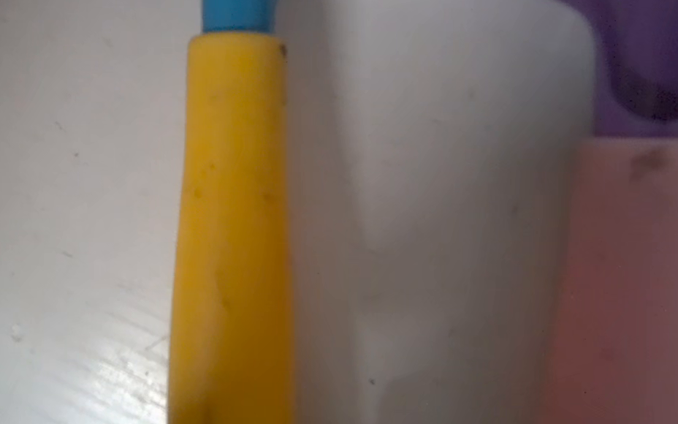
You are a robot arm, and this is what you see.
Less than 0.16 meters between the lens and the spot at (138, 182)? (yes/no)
Yes

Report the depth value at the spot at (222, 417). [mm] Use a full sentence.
From the viewpoint of this photo, the spot at (222, 417) is 79 millimeters away.

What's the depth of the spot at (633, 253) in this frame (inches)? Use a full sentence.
From where the picture was taken, the spot at (633, 253) is about 3.4 inches away.

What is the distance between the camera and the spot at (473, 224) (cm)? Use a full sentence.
The camera is separated from the spot at (473, 224) by 10.0 centimeters.

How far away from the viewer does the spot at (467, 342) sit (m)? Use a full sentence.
The estimated depth of the spot at (467, 342) from the camera is 0.103 meters.

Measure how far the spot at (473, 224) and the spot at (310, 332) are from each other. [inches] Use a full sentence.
The estimated distance from the spot at (310, 332) to the spot at (473, 224) is 1.5 inches.

